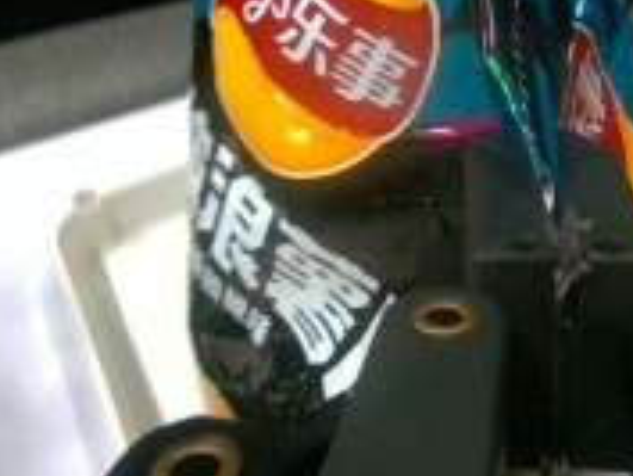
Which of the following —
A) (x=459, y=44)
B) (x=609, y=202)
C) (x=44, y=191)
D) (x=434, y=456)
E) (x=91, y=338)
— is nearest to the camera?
(x=434, y=456)

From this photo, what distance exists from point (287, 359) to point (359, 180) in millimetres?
35

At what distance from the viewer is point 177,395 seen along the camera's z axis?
0.41 metres

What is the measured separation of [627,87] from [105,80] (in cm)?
122.1

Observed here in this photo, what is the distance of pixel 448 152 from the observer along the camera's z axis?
4.20 inches

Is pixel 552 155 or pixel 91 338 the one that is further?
pixel 91 338

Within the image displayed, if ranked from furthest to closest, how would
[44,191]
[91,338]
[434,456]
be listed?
[44,191] > [91,338] > [434,456]

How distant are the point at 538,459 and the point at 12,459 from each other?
361 millimetres

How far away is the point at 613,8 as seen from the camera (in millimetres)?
142

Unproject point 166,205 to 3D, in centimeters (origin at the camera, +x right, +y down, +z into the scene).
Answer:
(-8.3, -2.0, 46.5)

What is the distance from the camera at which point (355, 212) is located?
0.12 m

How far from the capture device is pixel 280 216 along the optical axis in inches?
5.28

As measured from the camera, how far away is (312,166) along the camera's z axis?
0.13 meters

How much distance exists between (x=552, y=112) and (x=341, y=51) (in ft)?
0.12

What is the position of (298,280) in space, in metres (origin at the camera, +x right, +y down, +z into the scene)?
(-0.002, 0.007, 0.133)

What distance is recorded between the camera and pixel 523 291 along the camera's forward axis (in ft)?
0.25

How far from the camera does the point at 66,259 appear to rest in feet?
1.40

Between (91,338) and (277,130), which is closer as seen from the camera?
(277,130)

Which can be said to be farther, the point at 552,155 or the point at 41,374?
the point at 41,374

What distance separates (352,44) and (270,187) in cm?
2.9

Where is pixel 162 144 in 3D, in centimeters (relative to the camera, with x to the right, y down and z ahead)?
(-9.3, -5.9, 50.5)

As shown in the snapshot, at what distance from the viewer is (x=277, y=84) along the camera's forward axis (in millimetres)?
133
